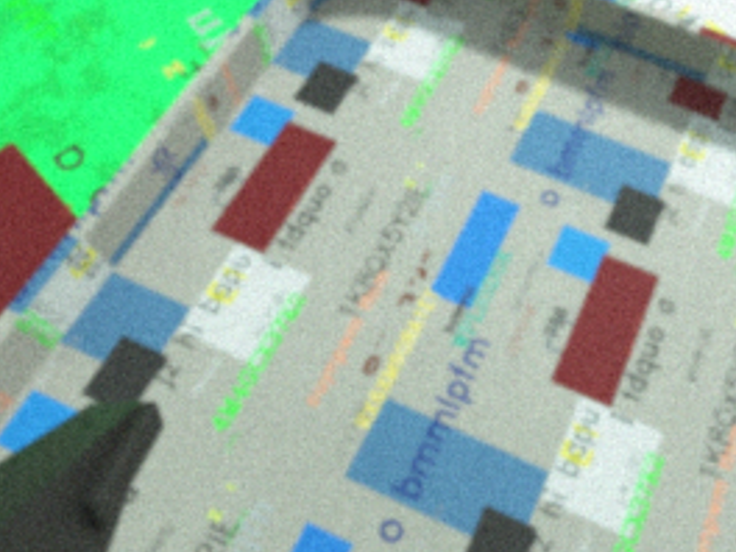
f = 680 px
Guess how far the tray seen at <517, 430> is from the lens. Answer in a sentence. Answer: I'd say 17.6 cm.
Is the spot at pixel <531, 500> nearer to the camera than the spot at pixel <34, 263>, or the other way round? Answer in a sentence. Answer: The spot at pixel <531, 500> is in front.
Tell me how far into the scene the spot at pixel <140, 71> sits, measured from the camera. Answer in a sentence. Answer: The spot at pixel <140, 71> sits about 24.2 cm away.
